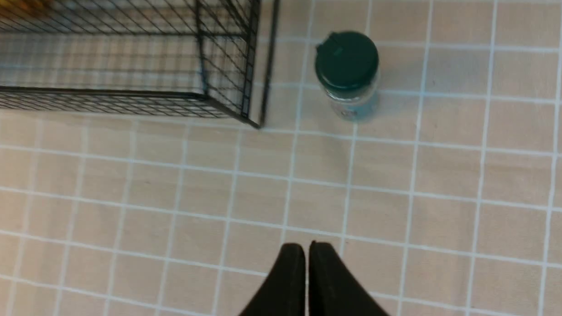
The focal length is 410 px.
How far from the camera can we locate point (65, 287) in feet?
1.273

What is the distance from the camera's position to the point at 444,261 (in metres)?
0.312

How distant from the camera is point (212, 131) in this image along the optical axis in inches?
14.58

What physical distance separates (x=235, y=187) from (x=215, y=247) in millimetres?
55

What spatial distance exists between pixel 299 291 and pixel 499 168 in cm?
27.4

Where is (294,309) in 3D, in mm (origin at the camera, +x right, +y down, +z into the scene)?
(3, 30, 81)

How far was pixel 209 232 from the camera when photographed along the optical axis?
360 mm

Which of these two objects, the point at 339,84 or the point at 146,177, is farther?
the point at 146,177

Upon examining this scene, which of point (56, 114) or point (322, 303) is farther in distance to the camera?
point (56, 114)

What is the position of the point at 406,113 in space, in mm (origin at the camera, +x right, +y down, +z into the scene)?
(101, -36, 331)

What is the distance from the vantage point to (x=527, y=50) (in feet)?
1.033

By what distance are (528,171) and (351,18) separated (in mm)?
186

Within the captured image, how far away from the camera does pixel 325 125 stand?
346 millimetres

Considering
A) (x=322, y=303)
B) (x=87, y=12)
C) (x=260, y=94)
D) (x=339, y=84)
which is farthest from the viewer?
(x=87, y=12)

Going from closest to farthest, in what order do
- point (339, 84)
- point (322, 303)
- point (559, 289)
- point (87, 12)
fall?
point (322, 303)
point (339, 84)
point (559, 289)
point (87, 12)

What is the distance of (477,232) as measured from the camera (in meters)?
0.308

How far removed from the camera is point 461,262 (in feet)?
1.013

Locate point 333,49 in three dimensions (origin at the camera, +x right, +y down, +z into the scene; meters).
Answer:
(0.031, -0.064, 0.246)

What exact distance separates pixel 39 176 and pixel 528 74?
44.2cm

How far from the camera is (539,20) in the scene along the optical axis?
316 millimetres

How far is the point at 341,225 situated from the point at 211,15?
220 mm

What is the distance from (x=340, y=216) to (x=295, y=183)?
46 millimetres
